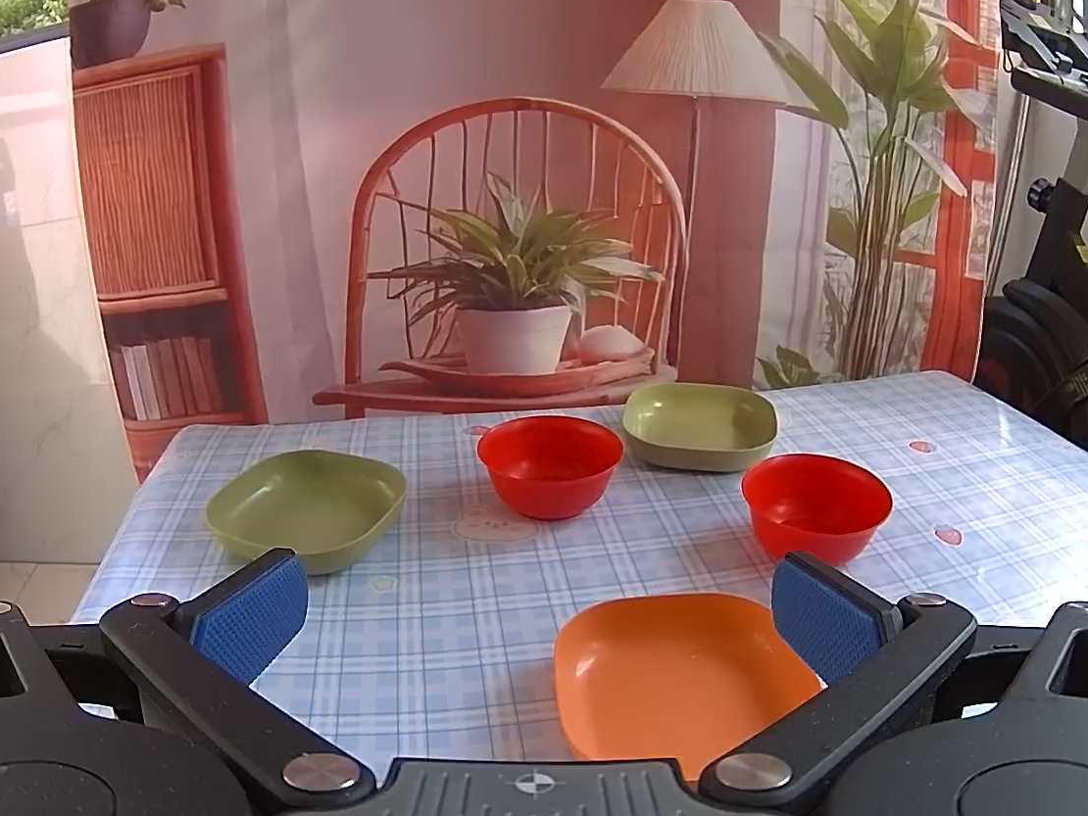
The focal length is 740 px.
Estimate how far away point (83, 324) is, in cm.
111.5
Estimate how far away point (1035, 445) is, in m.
0.665
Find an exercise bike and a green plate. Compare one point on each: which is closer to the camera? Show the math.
Exercise bike: pixel (1053, 345), depth ≈ 94.2 cm
Green plate: pixel (677, 424), depth ≈ 73.6 cm
Depths: 73.6 < 94.2
Closer: green plate
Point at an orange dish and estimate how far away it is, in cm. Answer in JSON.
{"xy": [656, 677], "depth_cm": 41.1}
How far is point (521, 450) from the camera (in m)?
0.631
